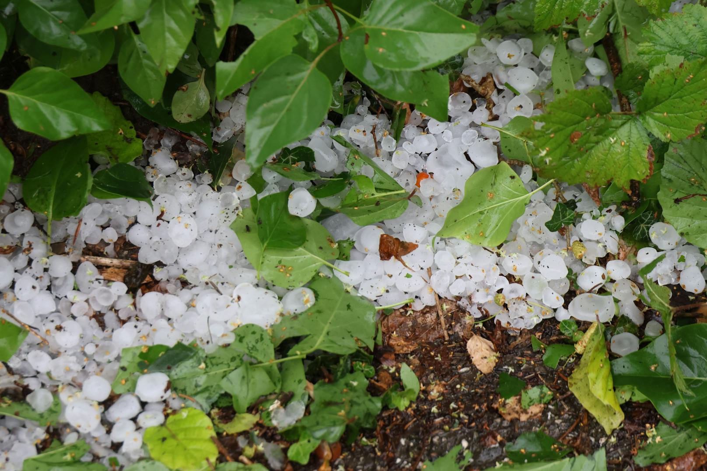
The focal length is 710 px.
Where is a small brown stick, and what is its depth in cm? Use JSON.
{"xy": [439, 308], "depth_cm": 46.4}
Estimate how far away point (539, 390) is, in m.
0.438
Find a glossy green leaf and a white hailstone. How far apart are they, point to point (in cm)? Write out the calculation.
Glossy green leaf: pixel (285, 106), depth ≈ 34.7 cm
White hailstone: pixel (593, 308), depth ≈ 45.6 cm
Gap across the image ≈ 21.8 cm
Depth gap = 45.6 - 34.7 = 10.9 cm
Distance = √(gap across the image² + depth gap²) = √(21.8² + 10.9²) = 24.4 cm
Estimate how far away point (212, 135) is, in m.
0.480
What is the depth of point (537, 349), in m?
0.456
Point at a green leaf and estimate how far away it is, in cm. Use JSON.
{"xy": [588, 141], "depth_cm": 42.5}
